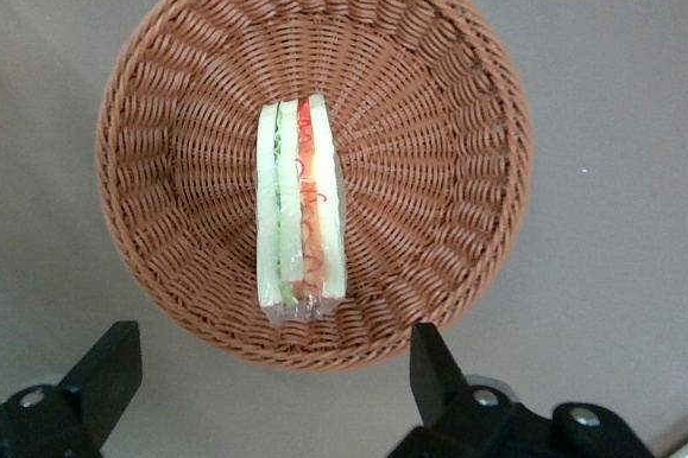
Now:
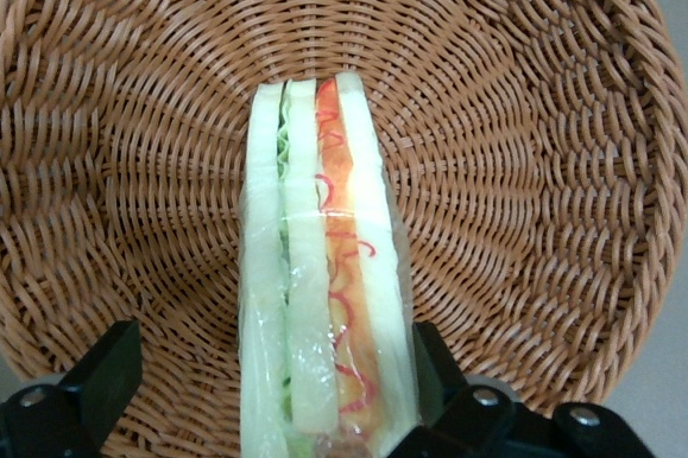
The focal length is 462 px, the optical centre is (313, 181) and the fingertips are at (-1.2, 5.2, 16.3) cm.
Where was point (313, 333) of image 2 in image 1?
[291, 239]
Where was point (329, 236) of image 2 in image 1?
[302, 192]
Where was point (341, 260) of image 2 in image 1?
[308, 204]
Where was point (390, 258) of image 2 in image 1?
[334, 201]
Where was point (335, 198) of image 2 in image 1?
[305, 171]
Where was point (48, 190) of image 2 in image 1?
[143, 178]
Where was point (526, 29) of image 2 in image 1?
[432, 55]
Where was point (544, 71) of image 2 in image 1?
[447, 81]
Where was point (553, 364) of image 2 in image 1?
[458, 268]
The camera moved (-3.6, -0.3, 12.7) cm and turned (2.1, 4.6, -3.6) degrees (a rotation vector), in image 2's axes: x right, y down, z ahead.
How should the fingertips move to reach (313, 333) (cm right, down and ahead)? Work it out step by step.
In image 1: (291, 239)
Lens distortion: small
Corrected for the turn = (291, 239) rotated by (-2.1, -4.6, 3.6) degrees = (249, 254)
Disparity in y = 254 - 333 = -79 px
Pixels from centre = 254 - 181 = 73 px
Depth = (focal length * move down - pixels from centre * move ahead) / disparity = (462 * (-0.3) - 73 * 12.7) / (-79) = (-138.6 - 927.1) / (-79) = -1065.7 / (-79) = 13.5 cm
Right of the camera = (x - centre x) * depth / focal length = (313 - 313) * 13.5 / 462 = 0.0 cm
Down from the camera = (y - centre y) * depth / focal length = (333 - 181) * 13.5 / 462 = 4.4 cm
Offset = (right, down, depth) - fingertips = (0.0, 4.4, 13.5) - (-1.2, 5.2, 16.3) = (1.2, -0.8, -2.8) cm
Between the fingers? maybe
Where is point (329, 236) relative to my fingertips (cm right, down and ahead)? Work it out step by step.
In image 1: (302, 192)
Lens distortion: small
Corrected for the turn = (302, 192) rotated by (-2.1, -4.6, 3.6) degrees = (264, 207)
Disparity in x = 264 - 329 = -65 px
Pixels from centre = 264 - 313 = -49 px
Depth = (focal length * move right - pixels from centre * move ahead) / disparity = (462 * (-3.6) - (-49) * 12.7) / (-65) = (-1663.2 - (-622.3)) / (-65) = -1040.9 / (-65) = 16.0 cm
Right of the camera = (x - centre x) * depth / focal length = (329 - 313) * 16.0 / 462 = 0.6 cm
Down from the camera = (y - centre y) * depth / focal length = (236 - 181) * 16.0 / 462 = 1.9 cm
Offset = (right, down, depth) - fingertips = (0.6, 1.9, 16.0) - (-1.2, 5.2, 16.3) = (1.8, -3.3, -0.3) cm
Between the fingers? no
